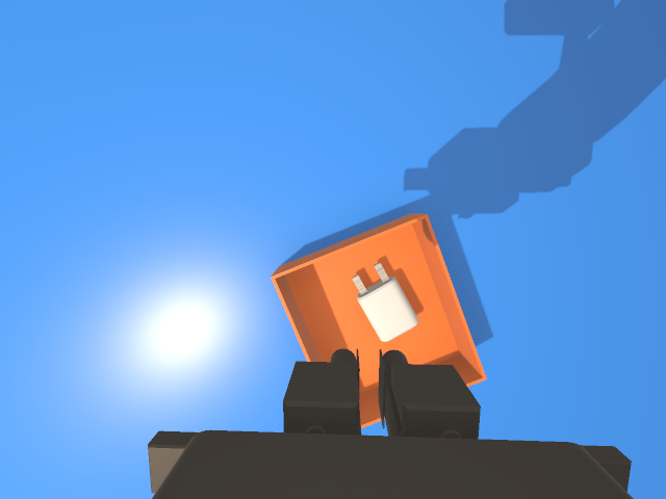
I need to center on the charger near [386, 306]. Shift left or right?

It's right for the charger near [386, 306].

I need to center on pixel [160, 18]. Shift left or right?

It's left for pixel [160, 18].

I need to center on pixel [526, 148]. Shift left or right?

It's right for pixel [526, 148].

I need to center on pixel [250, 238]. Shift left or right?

It's left for pixel [250, 238].

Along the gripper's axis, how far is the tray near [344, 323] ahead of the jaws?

6.3 in in the pointing direction.

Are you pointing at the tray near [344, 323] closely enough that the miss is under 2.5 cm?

No.

